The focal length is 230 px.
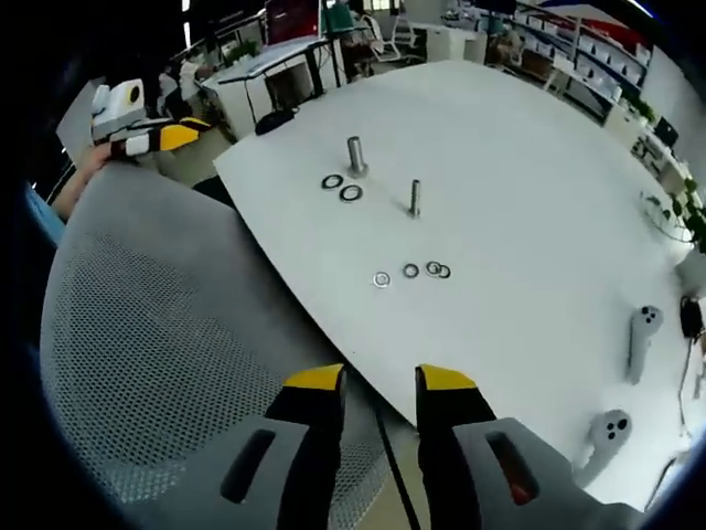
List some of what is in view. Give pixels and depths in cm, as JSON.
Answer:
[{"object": "thin threaded steel stud", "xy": [415, 198], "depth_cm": 27.8}, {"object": "white round counter", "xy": [530, 166], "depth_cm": 35.2}, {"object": "small silver metal washers", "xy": [410, 271], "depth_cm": 27.9}, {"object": "thicker grey cylinder", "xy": [356, 154], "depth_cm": 31.9}]

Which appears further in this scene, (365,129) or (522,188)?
(365,129)

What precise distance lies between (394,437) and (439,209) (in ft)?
0.97

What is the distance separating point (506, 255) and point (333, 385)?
279 millimetres

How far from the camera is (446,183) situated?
1.115 feet

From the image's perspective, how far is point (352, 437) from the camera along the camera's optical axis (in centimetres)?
19.3

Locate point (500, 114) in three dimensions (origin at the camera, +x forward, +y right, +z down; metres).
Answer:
(0.453, 0.344, -0.401)

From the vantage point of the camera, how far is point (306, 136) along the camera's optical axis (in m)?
0.45

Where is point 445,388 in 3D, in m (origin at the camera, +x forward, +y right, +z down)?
(0.082, 0.030, 0.050)

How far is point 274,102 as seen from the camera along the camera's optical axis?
1823 millimetres

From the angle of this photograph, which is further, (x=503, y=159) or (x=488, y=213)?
(x=503, y=159)

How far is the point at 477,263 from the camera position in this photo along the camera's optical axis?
0.27 meters

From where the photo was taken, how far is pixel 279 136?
0.47 m

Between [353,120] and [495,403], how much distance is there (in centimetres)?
57.9

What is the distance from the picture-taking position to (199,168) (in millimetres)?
2016

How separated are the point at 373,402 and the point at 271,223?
290 millimetres

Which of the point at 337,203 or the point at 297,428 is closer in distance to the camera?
the point at 297,428

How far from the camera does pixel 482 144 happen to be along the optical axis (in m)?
0.39
